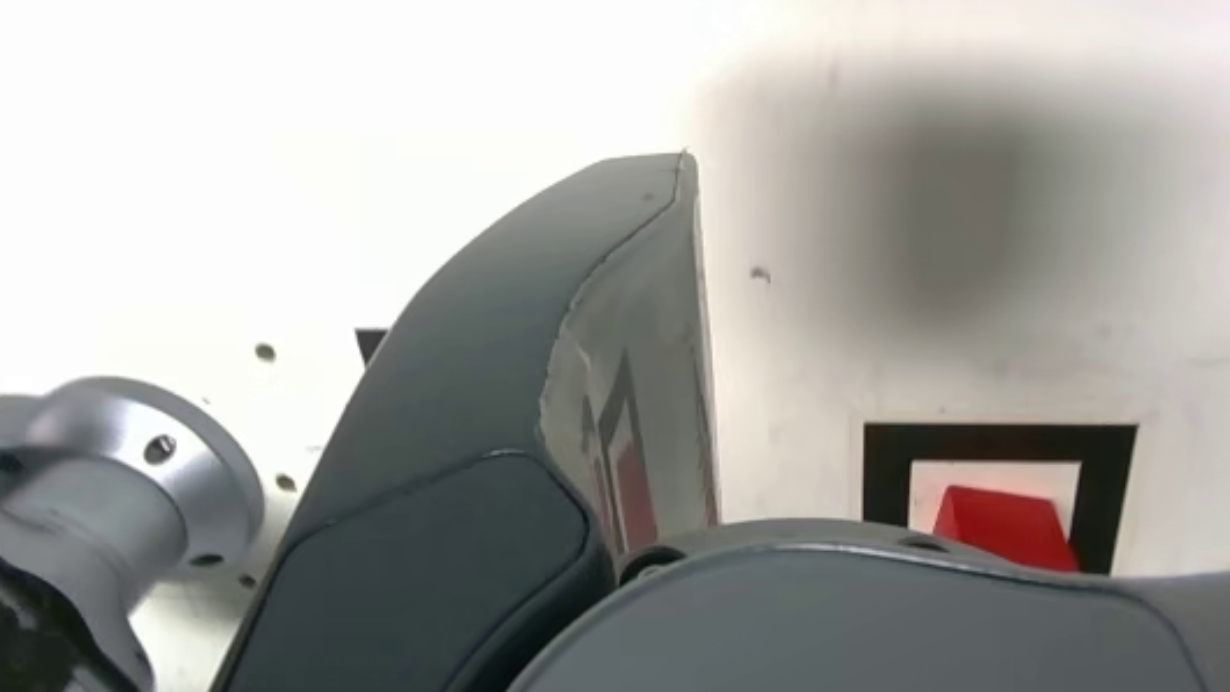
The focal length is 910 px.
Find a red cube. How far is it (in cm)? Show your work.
Location: (1010, 523)
Opposite edges: (938, 514), (1066, 537)
Apparent span = √((1066 − 938)² + (537 − 514)²) = 130 px
Actual span ≈ 4.6 cm
Distance = focal length × actual span ÷ apparent span = 910 × 4.6 ÷ 130 = 32.2 cm
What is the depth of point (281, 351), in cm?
35.3
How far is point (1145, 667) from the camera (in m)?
0.052
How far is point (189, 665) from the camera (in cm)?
45.0
